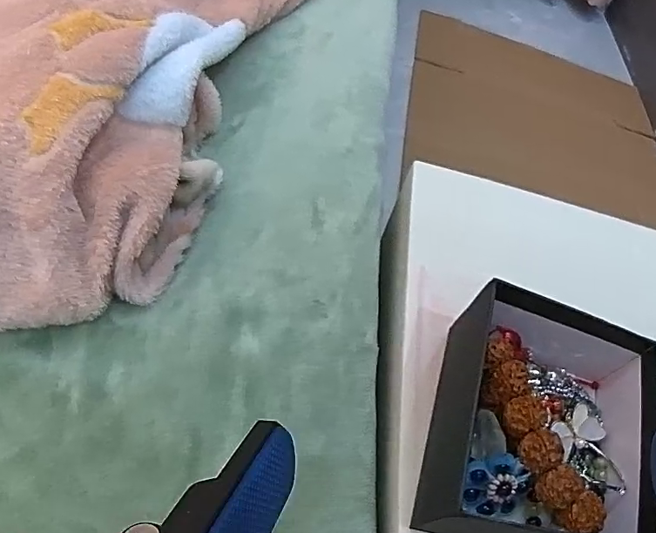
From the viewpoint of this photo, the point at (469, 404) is 0.21 m away.
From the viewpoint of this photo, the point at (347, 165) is 0.34 m away.
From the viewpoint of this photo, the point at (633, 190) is 1.02 m away.
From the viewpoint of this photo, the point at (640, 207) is 1.00 m away.
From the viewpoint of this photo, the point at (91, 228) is 0.24 m away.
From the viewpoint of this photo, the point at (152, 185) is 0.25 m away.
